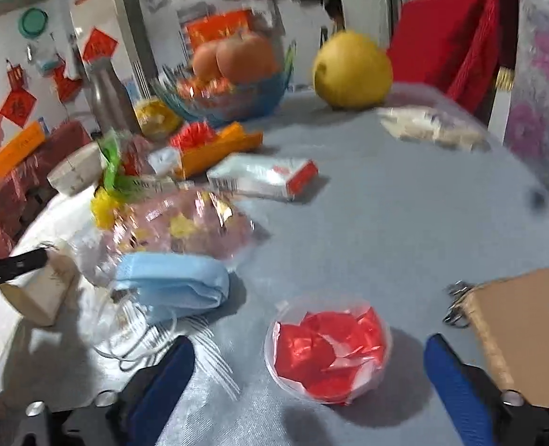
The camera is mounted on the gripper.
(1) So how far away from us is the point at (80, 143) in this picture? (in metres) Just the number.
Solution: 1.565
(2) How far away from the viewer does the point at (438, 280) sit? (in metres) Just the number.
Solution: 0.152
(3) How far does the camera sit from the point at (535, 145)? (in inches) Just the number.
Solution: 12.6
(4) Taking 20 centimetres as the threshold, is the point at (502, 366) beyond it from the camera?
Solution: no
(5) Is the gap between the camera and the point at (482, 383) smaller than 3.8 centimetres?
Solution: no
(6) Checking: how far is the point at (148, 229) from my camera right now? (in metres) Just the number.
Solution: 0.203
